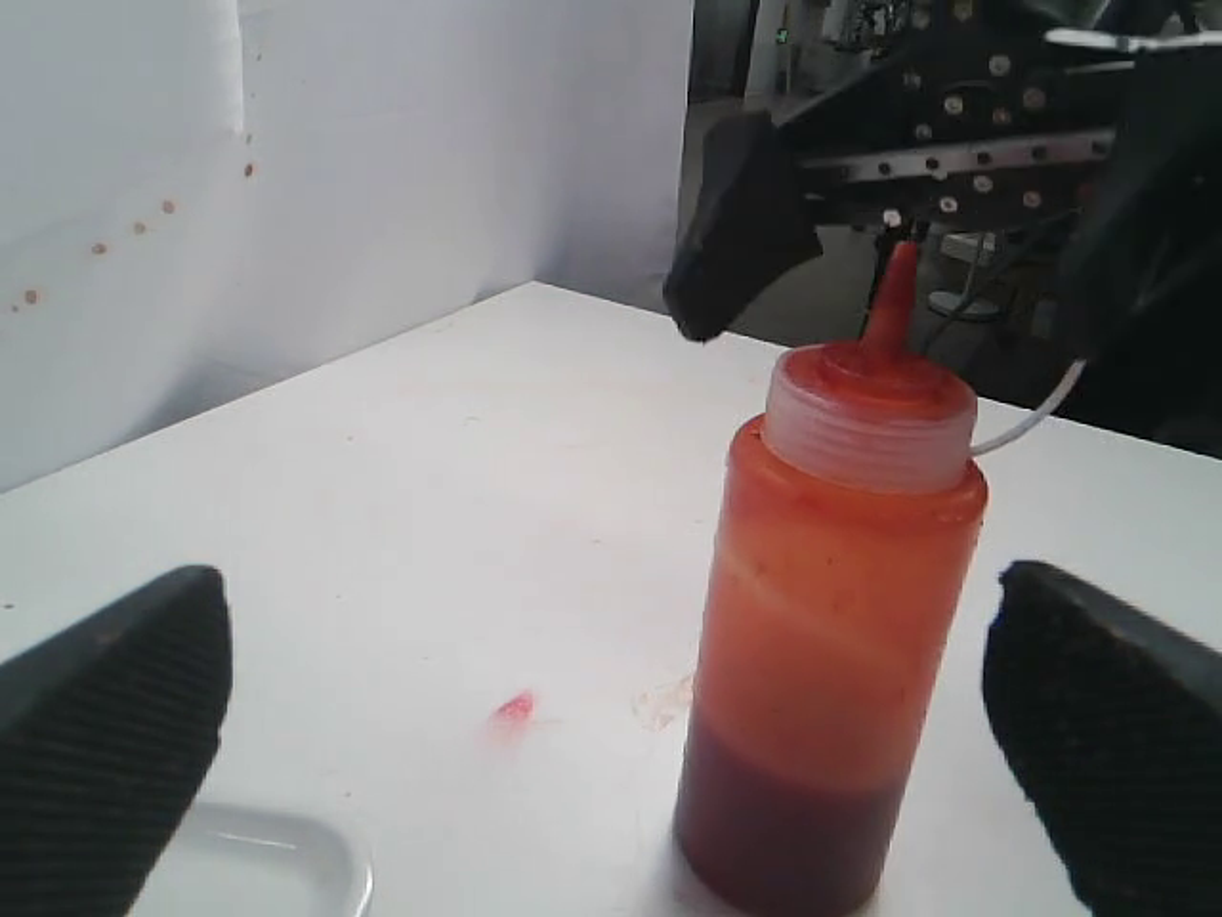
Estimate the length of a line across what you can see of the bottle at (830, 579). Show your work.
True size ≈ 6.8 cm
Edge pixels: (713, 560), (957, 600)
Size in the image = √((957 - 713)² + (600 - 560)²) = 247 px
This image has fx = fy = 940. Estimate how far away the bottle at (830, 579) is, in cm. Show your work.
Depth = focal length · true size / size in the image = 940 · 6.8 / 247 = 25.9 cm
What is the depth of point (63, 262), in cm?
49.2
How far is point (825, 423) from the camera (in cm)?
23.8
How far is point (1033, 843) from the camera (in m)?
0.34
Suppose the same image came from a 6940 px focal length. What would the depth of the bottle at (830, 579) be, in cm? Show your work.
Depth = focal length · true size / size in the image = 6940 · 6.8 / 247 = 191.1 cm
